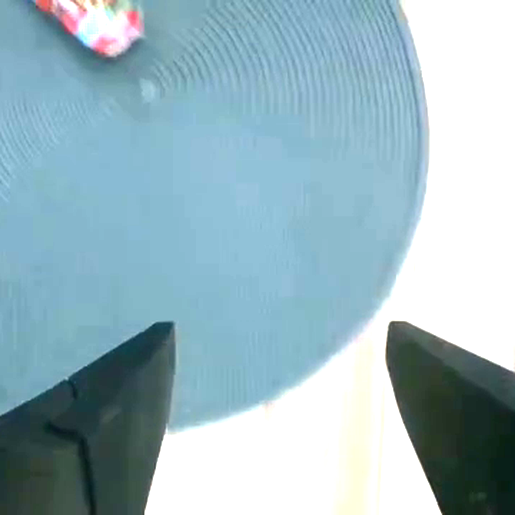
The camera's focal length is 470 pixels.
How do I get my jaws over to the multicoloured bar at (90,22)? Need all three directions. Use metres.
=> 0.087 m to the left, 0.086 m up, 0.171 m forward
